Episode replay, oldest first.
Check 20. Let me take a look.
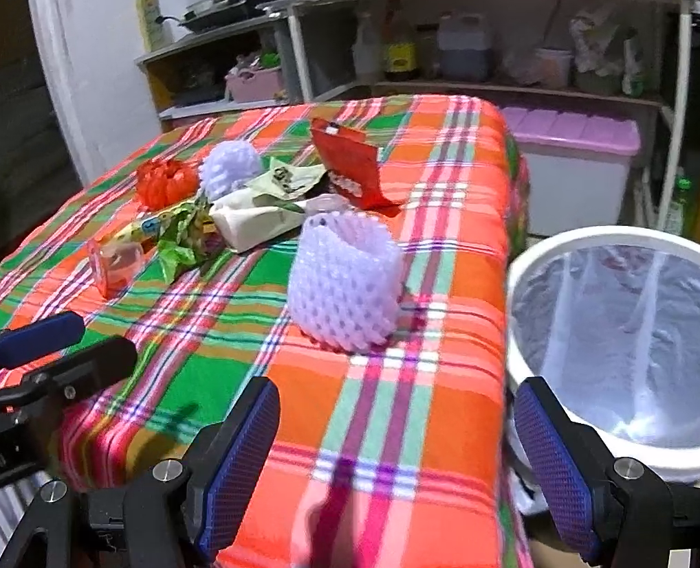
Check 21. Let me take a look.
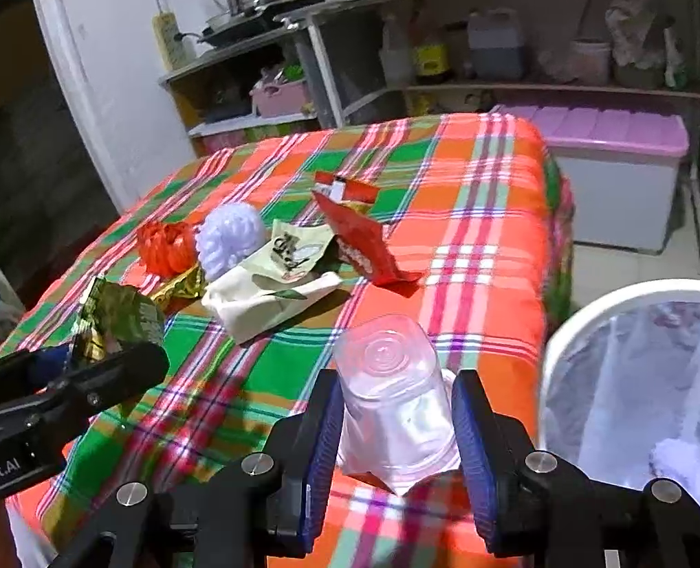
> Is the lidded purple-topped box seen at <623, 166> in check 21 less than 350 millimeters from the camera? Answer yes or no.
no
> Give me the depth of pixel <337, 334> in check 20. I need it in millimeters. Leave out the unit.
206
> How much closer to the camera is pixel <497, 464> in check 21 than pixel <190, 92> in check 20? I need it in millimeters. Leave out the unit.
1355
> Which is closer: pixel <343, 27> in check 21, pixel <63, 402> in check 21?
pixel <63, 402> in check 21
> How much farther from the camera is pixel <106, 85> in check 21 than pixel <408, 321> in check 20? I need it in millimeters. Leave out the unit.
988
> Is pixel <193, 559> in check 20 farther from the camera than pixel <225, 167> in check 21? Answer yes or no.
no
